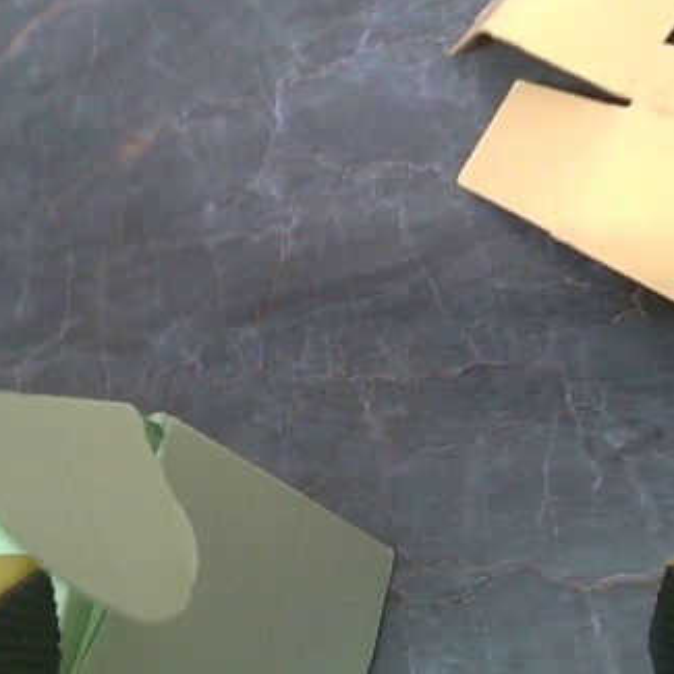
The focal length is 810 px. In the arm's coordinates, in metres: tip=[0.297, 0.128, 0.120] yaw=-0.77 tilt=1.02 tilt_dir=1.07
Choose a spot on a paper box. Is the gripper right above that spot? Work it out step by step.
Paper box: at (214, 594)
Spot straight below the gripper: (546, 661)
Error right in the picture: about -0.040 m
Error up in the picture: about 0.006 m
Picture right, in the arm's axes = (cos(yaw), sin(yaw)) = (cos(-0.77), sin(-0.77)) = (0.718, -0.696)
Picture up, in the arm's axes = (-sin(yaw), cos(yaw)) = (0.696, 0.718)
Move = error right * picture right + error up * picture up = -0.040 * (0.718, -0.696) + 0.006 * (0.696, 0.718) = (-0.025, 0.032) m
New position = tip + move = (0.297, 0.128) + (-0.025, 0.032) = (0.272, 0.160) m
Length of the move = sqrt((-0.025)^2 + 0.032^2) = 0.041 m
Lined up (within 0.02 m)? 0.041 >= 0.02, so no
